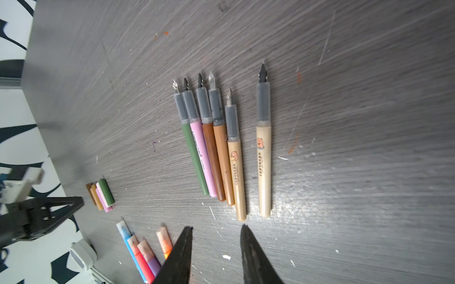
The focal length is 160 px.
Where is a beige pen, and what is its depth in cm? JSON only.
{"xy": [264, 160], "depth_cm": 13.2}
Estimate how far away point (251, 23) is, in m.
0.12
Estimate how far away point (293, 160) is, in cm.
13.0
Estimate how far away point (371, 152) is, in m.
0.10
